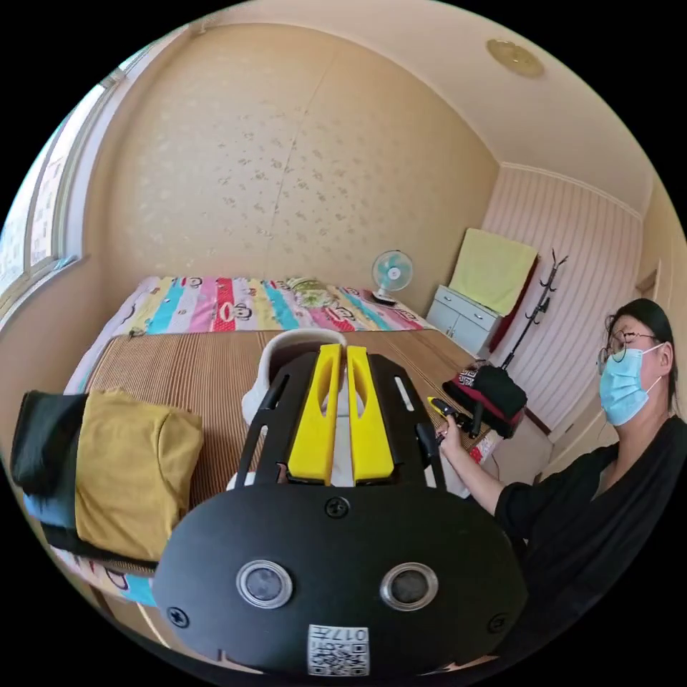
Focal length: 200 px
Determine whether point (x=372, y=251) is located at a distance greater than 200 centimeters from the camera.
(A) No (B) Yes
A
